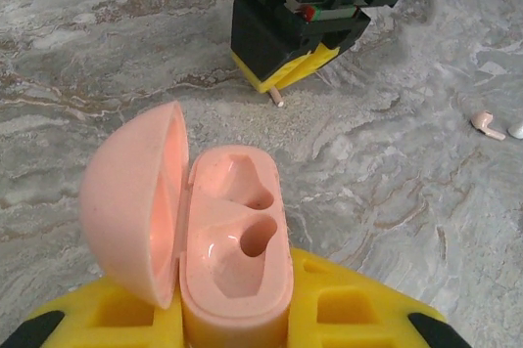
distance between the pink case near (208, 226) and the pale curved earbud near (482, 119) = 35.0cm
the pink case_width = 4.0cm
the pink case range from camera = 6.6cm
